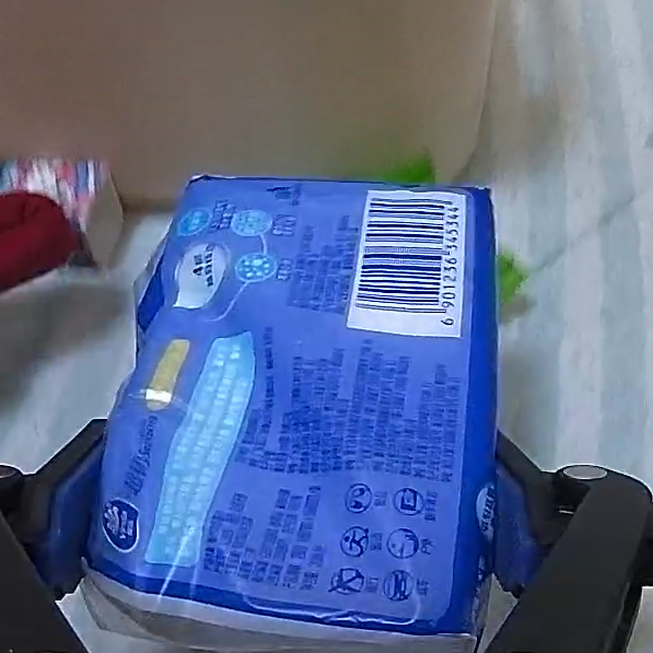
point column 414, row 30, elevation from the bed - 0.067m
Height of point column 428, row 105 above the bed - 0.040m
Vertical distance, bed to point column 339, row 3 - 0.078m
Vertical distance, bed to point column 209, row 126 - 0.037m
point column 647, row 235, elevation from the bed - 0.000m
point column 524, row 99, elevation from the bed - 0.000m
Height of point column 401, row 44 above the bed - 0.064m
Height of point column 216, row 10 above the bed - 0.077m
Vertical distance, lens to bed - 0.187m
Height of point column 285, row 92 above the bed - 0.050m
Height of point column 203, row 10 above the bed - 0.077m
